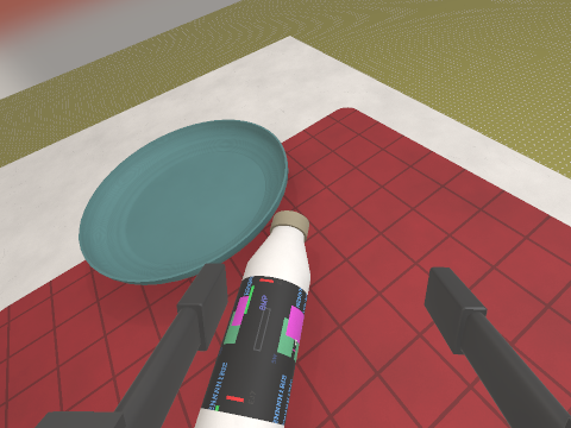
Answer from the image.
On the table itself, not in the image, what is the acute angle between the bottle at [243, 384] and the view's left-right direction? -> 77 degrees
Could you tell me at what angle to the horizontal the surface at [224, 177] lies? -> 0 degrees
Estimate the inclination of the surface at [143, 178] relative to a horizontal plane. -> 24 degrees
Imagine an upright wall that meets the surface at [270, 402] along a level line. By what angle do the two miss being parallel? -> 37 degrees
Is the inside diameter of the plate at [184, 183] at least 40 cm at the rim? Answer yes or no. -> no
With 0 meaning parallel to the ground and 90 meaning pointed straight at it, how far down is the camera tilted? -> 49 degrees
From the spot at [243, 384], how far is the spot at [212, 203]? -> 19 cm
